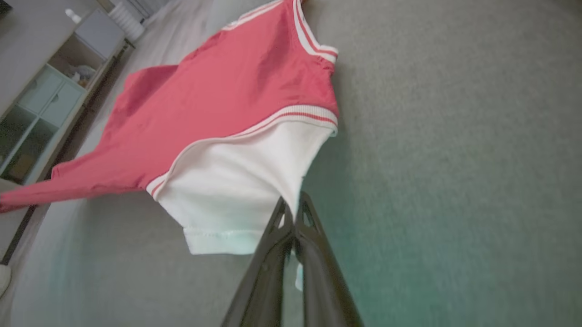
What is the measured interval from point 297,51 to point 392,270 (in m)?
0.206

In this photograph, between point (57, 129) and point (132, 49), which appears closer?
point (57, 129)

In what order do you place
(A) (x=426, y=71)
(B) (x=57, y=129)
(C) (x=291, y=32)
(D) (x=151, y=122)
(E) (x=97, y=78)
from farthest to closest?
(E) (x=97, y=78) → (B) (x=57, y=129) → (D) (x=151, y=122) → (C) (x=291, y=32) → (A) (x=426, y=71)

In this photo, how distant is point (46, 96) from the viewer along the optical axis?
1612mm

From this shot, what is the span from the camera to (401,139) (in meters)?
0.149

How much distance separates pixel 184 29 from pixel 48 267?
2231mm

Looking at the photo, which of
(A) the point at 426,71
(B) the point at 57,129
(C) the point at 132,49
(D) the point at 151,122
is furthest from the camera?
(C) the point at 132,49

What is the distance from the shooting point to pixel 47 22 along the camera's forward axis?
1.965 meters

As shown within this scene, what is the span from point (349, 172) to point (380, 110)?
5.2cm

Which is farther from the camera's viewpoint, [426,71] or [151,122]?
[151,122]

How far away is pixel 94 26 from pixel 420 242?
318.2cm

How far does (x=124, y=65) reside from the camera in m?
2.339

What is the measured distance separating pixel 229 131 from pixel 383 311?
0.169 m

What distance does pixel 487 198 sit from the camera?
117 millimetres

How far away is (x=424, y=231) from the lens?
12.5 centimetres

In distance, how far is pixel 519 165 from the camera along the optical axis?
0.115 meters

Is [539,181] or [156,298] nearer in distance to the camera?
[539,181]

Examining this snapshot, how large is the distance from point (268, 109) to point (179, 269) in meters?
0.159

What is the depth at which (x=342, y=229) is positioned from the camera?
147mm

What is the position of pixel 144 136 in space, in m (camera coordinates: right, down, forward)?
(-0.182, -0.056, 0.274)

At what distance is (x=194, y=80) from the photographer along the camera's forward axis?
29.6cm

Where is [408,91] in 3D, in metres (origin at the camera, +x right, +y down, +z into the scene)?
(0.084, -0.064, 0.158)

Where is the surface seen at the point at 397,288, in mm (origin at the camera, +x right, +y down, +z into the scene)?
(59, 59, 123)
